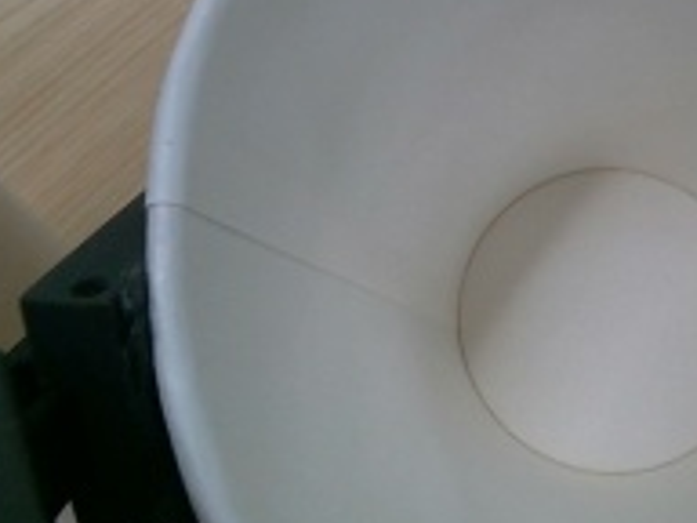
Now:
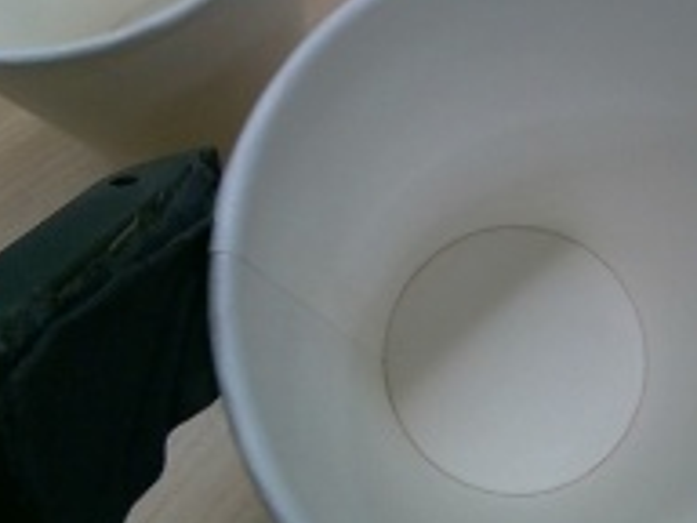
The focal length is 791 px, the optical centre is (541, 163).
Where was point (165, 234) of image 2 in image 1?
on the gripper
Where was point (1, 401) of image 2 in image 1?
on the gripper
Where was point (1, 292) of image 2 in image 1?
on the gripper
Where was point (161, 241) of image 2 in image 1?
on the gripper
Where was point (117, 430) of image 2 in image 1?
on the gripper
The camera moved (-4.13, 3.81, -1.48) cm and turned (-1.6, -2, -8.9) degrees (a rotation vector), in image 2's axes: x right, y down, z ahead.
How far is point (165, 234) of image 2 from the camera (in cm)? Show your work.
Same point in image 1: it moves with the camera, so can't triangulate
Depth by eye ≈ 7.4 cm
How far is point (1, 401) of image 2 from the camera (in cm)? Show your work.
Same point in image 1: it moves with the camera, so can't triangulate
Depth by eye ≈ 5.7 cm
